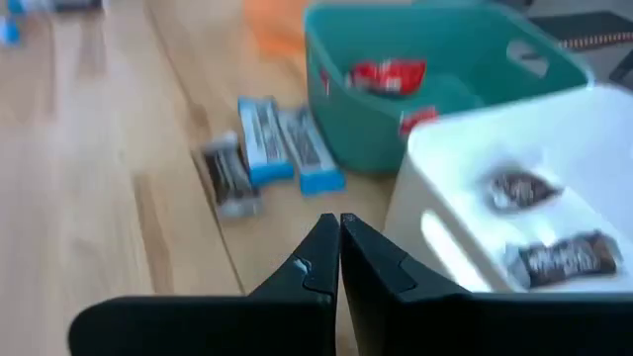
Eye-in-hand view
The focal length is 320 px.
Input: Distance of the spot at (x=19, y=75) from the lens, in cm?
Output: Roughly 28.5 centimetres.
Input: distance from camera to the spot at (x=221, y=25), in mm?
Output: Roughly 387 millimetres.
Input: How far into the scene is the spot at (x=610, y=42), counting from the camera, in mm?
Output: Roughly 2546 millimetres.
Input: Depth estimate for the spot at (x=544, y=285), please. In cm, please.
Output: Roughly 19.6 centimetres.
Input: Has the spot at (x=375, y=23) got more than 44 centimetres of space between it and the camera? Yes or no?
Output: No.
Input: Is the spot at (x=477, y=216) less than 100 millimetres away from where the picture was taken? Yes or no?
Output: No.
